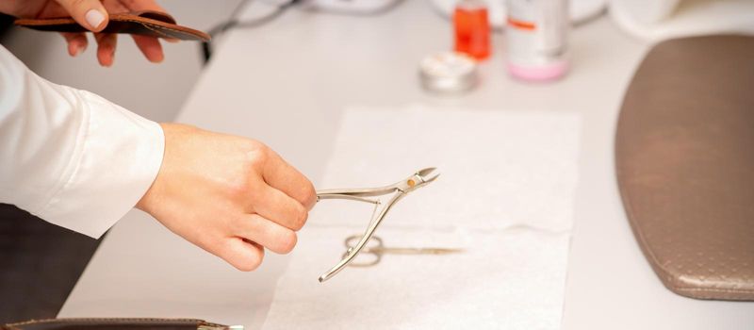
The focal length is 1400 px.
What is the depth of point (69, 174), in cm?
116.5
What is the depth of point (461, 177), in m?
1.525
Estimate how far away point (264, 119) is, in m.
1.675
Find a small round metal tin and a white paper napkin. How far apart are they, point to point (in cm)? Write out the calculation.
Small round metal tin: at (448, 73), depth ≈ 168.3 cm
White paper napkin: at (466, 162), depth ≈ 155.2 cm
Gap across the image ≈ 10.8 cm
Depth gap = 168.3 − 155.2 = 13.1 cm
Straight-line distance = √(gap across the image² + depth gap²) = √(10.8² + 13.1²) = 17.0 cm
